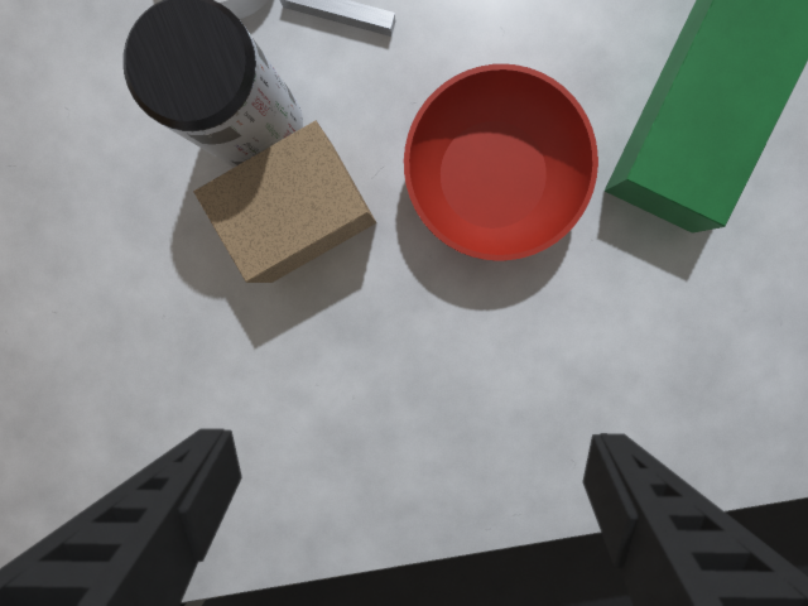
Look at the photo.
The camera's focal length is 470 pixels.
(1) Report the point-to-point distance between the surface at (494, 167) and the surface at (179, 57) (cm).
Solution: 21.8
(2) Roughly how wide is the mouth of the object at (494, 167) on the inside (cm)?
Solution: 12.7
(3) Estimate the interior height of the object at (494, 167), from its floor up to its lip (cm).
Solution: 3.7
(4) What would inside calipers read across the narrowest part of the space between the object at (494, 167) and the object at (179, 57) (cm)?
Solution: 8.3
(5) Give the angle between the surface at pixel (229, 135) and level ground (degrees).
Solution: 90
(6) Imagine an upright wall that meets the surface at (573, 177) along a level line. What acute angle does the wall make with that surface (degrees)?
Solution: 33
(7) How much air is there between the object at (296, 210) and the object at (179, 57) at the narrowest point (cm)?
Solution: 0.4
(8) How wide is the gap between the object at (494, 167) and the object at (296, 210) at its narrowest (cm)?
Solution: 3.0
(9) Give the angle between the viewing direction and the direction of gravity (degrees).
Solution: 4
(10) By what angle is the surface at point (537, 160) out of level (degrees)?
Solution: 1
